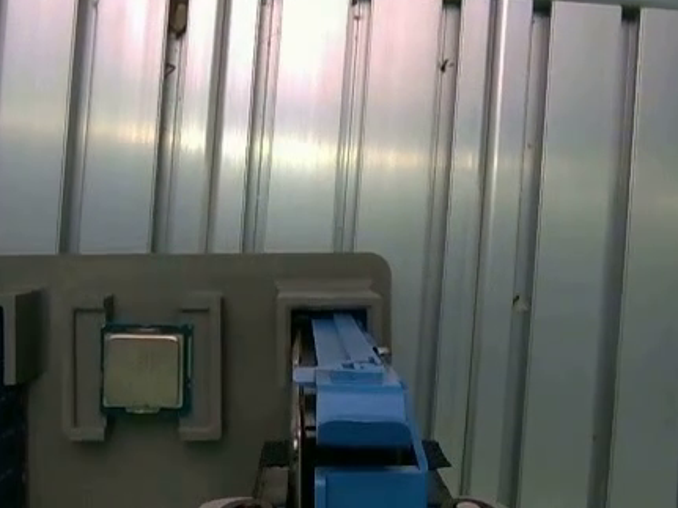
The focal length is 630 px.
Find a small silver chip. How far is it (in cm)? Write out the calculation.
Pixel: (142, 360)
Endpoints: (103, 371), (183, 371)
Span in pixels = 183 − 103 = 80 px
Physical span ≈ 3.2 cm
Depth = focal length × physical span / span in pixels = 630 × 3.2 / 80 = 25.2 cm
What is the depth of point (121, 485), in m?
0.261
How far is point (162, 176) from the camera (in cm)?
27.3
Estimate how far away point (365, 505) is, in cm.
11.6
